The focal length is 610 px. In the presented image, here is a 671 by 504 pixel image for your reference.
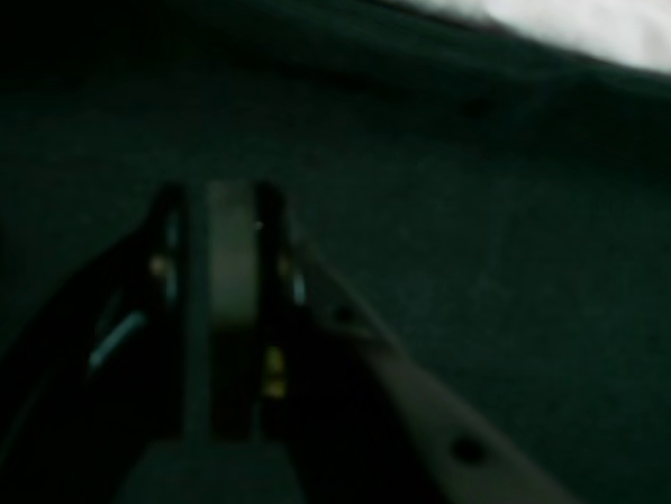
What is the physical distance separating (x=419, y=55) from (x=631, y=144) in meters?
0.068

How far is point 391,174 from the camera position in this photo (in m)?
0.183

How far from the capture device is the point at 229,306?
10.0 cm

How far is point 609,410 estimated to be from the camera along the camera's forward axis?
19.5 cm

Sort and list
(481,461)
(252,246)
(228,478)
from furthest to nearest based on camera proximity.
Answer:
(228,478) > (252,246) > (481,461)

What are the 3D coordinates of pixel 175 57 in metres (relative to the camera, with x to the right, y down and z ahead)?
(-0.046, -0.056, 0.170)

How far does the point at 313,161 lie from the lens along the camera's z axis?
0.179m

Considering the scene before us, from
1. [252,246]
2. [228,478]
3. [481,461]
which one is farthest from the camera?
[228,478]

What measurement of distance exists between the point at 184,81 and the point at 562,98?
4.18 inches

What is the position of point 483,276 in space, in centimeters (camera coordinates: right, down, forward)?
(4.1, 0.7, 18.8)

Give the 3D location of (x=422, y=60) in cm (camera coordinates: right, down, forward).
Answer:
(2.2, -5.2, 17.5)

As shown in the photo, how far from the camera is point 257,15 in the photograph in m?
0.171

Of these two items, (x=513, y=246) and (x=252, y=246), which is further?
(x=513, y=246)

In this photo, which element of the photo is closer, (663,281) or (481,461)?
(481,461)

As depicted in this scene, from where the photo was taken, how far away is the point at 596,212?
195mm

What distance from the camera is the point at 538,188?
192 millimetres

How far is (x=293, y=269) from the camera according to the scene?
0.097 metres

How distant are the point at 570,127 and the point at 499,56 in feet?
0.098

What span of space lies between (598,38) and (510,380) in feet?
0.327

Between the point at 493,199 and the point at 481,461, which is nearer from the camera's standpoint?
the point at 481,461

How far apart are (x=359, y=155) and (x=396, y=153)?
0.42 inches

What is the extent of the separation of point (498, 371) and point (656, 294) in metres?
0.052

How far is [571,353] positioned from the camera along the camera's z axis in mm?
193
